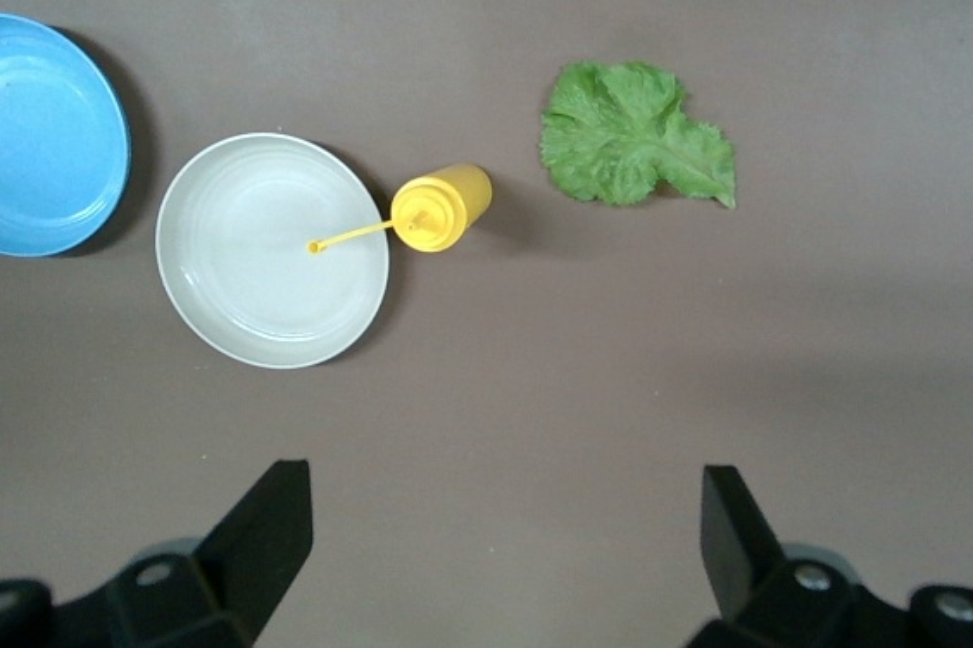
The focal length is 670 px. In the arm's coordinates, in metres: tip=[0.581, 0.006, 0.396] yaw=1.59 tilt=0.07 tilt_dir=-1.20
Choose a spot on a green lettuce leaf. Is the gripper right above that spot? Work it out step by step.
Green lettuce leaf: at (618, 135)
Spot straight below the gripper: (570, 242)
Offset right in the image ~ 0.039 m
Offset up in the image ~ 0.087 m
Image right, in the arm's axes = (cos(yaw), sin(yaw)) = (cos(1.59), sin(1.59)) = (-0.019, 1.000)
Image up, in the arm's axes = (-sin(yaw), cos(yaw)) = (-1.000, -0.019)
Move = offset right * image right + offset up * image up = 0.039 * (-0.019, 1.000) + 0.087 * (-1.000, -0.019) = (-0.088, 0.037) m
New position = tip + move = (0.581, 0.006) + (-0.088, 0.037) = (0.493, 0.043) m
Distance to move = sqrt((-0.088)**2 + 0.037**2) = 0.095 m
Lined up (within 0.02 m)? 0.095 >= 0.02, so no
